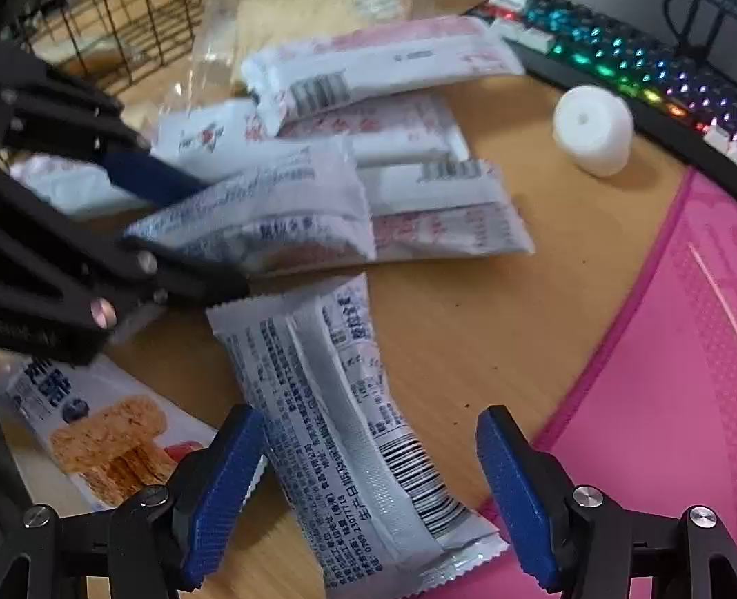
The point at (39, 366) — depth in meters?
0.120
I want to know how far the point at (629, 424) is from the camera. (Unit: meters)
0.133
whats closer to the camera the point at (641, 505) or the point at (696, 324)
point at (641, 505)
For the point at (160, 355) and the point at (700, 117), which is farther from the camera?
point at (700, 117)
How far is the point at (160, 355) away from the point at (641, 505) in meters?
0.191
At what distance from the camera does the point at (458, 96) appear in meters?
0.231
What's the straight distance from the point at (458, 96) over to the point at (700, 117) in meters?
0.163
